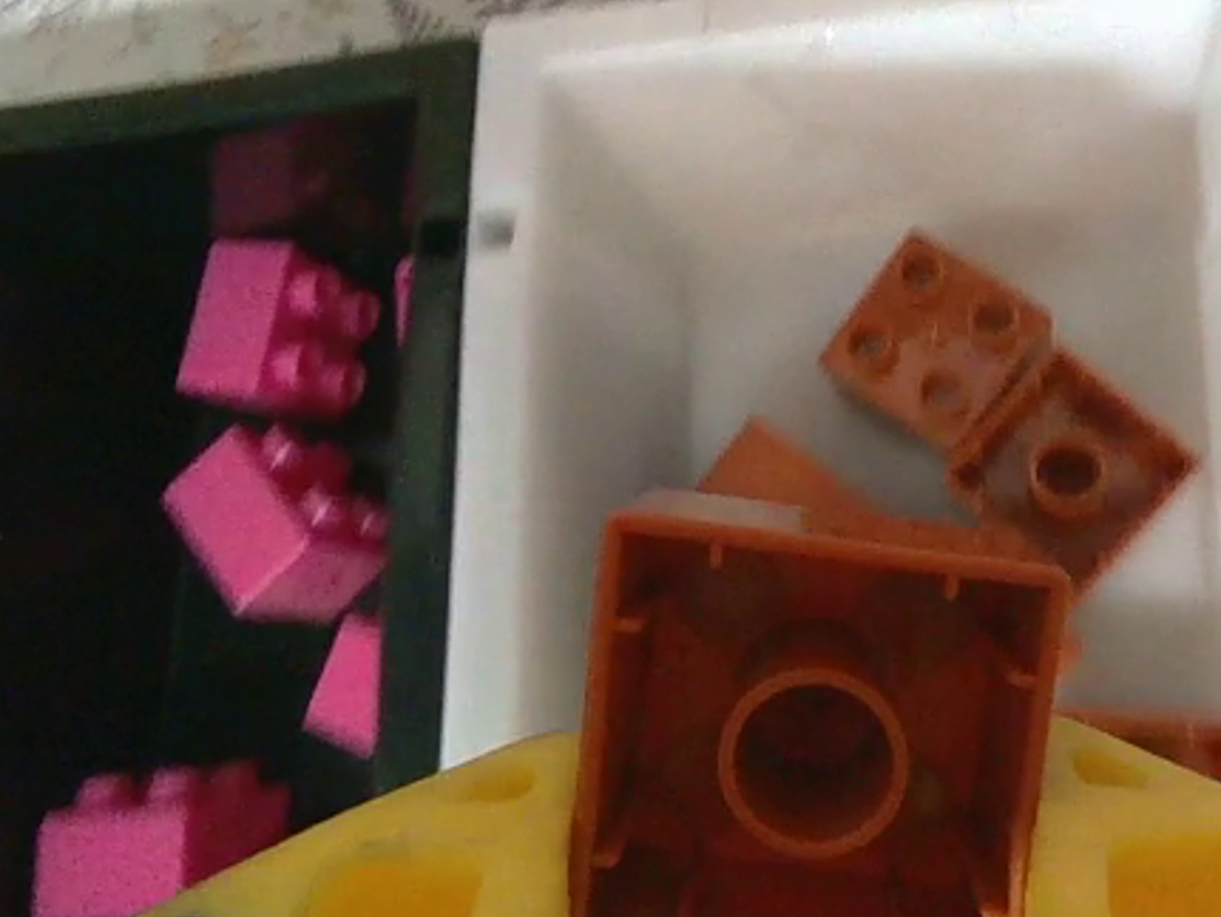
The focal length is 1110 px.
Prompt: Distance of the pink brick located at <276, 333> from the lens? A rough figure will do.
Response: It's 22 cm away.

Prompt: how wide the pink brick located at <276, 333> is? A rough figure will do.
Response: 3 cm, roughly.

